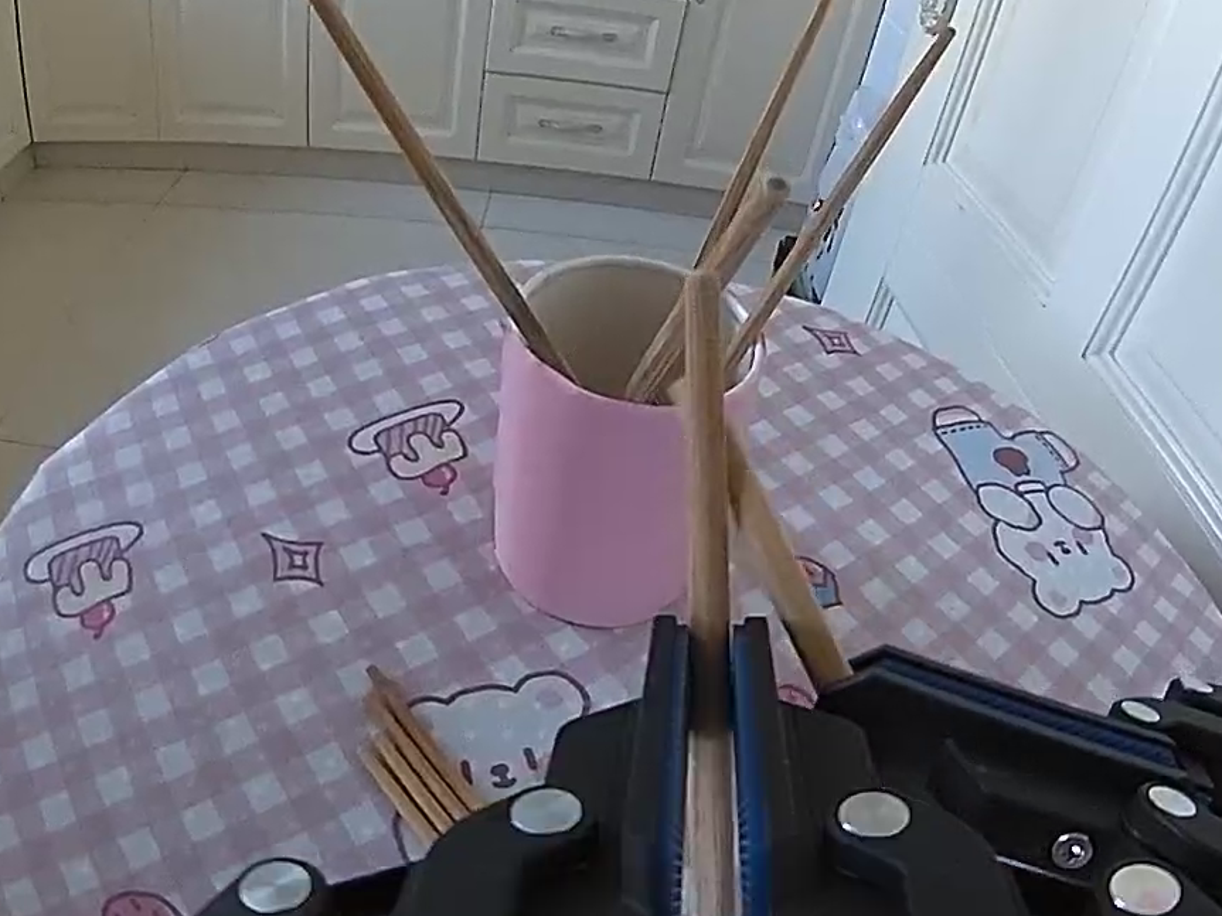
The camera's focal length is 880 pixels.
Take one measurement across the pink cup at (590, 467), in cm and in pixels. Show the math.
True size ~ 12.9 cm
Endpoints: (590, 258), (590, 626)
Apparent size = 626 - 258 = 368 px
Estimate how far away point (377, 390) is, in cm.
37.5
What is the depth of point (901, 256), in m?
0.906
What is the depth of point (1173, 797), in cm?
9.2
